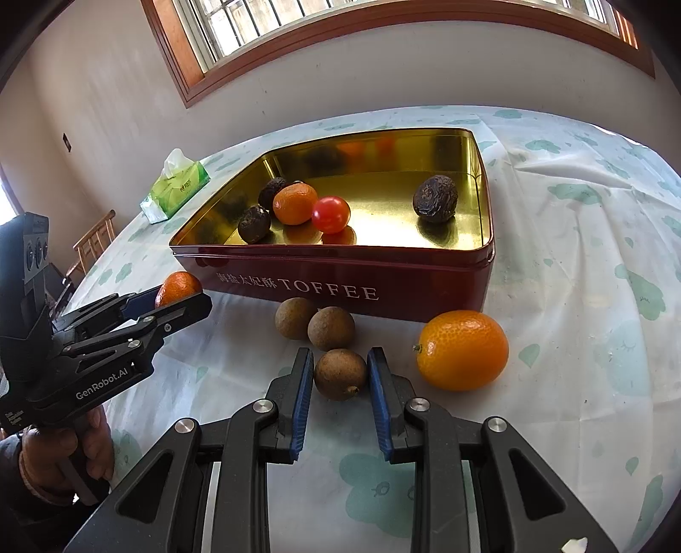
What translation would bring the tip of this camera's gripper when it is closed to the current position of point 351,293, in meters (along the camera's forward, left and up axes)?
(0.009, -0.005, 0.034)

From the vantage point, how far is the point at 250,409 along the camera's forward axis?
0.07 metres

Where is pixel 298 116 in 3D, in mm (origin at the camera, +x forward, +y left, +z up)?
(648, 122, 514)

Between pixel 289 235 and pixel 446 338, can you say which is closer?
pixel 446 338

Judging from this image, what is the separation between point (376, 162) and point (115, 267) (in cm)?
49.3

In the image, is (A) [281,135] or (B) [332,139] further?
(A) [281,135]

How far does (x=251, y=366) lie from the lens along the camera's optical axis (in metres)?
0.15

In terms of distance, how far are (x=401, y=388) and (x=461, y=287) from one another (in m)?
0.05

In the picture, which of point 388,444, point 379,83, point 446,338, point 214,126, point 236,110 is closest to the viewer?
point 388,444

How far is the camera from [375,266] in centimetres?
11.6

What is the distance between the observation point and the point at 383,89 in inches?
20.24

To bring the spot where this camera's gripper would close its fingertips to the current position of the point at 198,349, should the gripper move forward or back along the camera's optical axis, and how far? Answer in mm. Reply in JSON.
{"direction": "forward", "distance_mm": 39}

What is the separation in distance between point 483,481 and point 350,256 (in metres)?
0.10

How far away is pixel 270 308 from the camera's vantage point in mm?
174

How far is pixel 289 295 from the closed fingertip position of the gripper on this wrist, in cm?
5.7

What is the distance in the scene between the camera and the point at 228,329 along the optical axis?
17.3 centimetres

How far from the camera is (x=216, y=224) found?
0.24m

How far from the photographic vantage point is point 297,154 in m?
0.27

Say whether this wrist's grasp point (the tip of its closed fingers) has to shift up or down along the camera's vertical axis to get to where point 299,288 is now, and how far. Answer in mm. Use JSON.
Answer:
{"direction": "up", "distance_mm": 37}

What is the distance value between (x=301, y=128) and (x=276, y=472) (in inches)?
24.77

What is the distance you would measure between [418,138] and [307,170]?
0.14 meters

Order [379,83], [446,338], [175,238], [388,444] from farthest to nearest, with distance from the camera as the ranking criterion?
[379,83] > [175,238] > [446,338] > [388,444]

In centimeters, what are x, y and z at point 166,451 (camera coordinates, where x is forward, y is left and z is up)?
(5.0, 4.7, -4.4)

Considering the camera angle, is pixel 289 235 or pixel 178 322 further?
pixel 289 235

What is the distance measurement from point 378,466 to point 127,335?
143 mm

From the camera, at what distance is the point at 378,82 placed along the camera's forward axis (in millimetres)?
501

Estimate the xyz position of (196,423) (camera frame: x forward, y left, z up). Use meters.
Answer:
(0.063, 0.043, -0.041)
